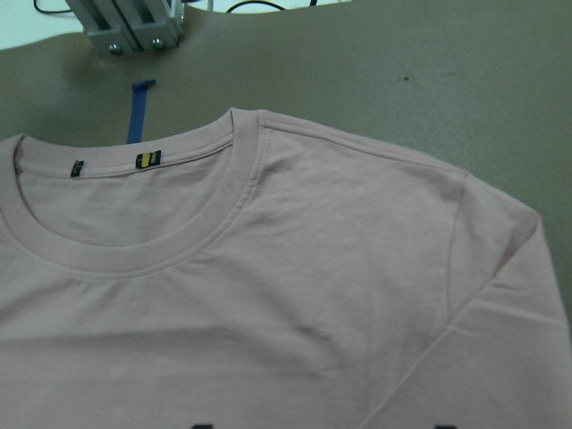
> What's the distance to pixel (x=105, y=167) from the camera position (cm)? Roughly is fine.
28 centimeters.
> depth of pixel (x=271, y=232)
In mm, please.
243 millimeters.
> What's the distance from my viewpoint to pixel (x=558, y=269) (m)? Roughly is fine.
0.21 meters.
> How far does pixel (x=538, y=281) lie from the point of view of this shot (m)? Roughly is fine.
0.21 meters.
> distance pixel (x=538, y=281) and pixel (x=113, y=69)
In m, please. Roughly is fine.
0.31 meters.
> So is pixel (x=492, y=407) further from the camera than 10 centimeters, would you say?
Yes.
